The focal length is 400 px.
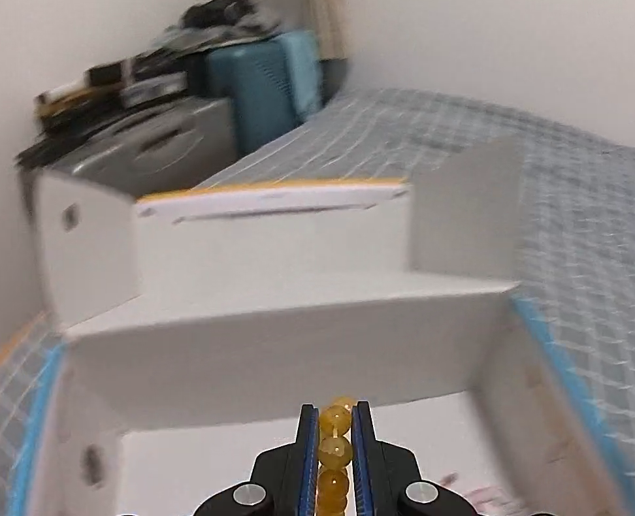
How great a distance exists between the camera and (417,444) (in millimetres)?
300

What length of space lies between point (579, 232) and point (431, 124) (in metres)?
0.498

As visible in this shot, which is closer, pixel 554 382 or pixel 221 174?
pixel 554 382

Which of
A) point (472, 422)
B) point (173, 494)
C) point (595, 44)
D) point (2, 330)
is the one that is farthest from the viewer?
point (595, 44)

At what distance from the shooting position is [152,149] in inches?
28.23

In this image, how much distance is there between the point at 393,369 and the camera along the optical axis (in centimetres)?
30.8

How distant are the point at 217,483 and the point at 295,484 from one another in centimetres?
24.5

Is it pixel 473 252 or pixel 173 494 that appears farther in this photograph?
pixel 473 252

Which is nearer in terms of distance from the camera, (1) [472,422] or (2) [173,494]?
(2) [173,494]

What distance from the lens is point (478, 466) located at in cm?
27.7

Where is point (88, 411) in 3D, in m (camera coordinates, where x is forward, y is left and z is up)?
(0.253, 0.176, -0.108)

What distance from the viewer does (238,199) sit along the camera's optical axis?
479mm

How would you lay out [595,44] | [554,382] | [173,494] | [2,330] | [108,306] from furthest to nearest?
[595,44] > [2,330] > [108,306] > [173,494] > [554,382]

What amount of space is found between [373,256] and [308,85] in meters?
0.781

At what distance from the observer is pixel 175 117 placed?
0.769m

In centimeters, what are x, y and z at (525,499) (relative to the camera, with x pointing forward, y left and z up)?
(24.2, -16.4, -18.3)

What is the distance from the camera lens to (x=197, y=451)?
11.59 inches

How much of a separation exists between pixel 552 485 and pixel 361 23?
4.257ft

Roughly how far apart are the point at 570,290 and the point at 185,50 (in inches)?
36.28

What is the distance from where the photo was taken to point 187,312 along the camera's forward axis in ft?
0.838

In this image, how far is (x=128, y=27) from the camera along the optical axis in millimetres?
803

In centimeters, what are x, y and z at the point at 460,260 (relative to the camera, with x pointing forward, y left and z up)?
(37.8, -14.0, 0.1)

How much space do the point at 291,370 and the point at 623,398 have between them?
352mm
